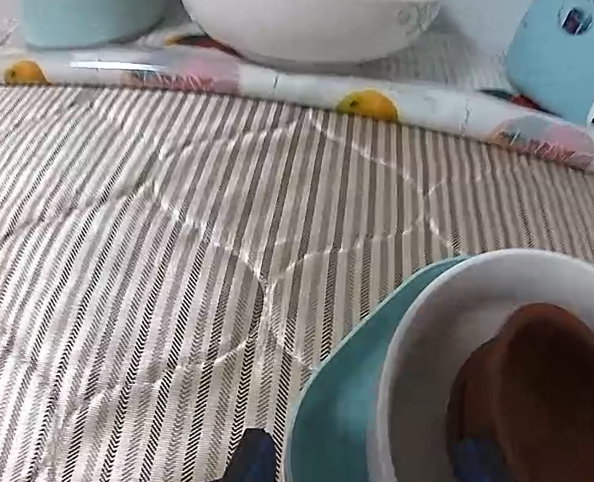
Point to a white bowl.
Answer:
(432, 473)

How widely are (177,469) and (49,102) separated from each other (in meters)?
0.265

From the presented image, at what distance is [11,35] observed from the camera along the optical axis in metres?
0.371

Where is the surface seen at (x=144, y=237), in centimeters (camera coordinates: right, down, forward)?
(-7.5, -0.3, 23.5)

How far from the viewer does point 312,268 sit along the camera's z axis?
0.760 ft

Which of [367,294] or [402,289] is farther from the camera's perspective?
[367,294]

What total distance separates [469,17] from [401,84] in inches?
8.04

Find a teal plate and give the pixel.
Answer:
(336, 481)

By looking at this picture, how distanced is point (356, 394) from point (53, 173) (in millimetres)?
215

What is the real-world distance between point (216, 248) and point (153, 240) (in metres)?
0.032

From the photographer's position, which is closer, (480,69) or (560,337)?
(560,337)

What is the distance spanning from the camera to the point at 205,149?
279 millimetres

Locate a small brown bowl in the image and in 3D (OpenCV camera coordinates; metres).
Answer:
(552, 409), at (0.077, 0.050, 0.128)

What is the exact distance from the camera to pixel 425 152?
0.985ft

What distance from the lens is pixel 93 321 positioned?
202 mm

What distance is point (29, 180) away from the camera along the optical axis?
255 millimetres

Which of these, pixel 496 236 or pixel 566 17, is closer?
pixel 496 236

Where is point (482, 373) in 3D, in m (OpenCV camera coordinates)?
(0.048, 0.034, 0.117)

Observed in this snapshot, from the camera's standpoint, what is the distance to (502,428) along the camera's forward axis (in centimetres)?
10.7

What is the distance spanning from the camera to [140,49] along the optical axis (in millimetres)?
316
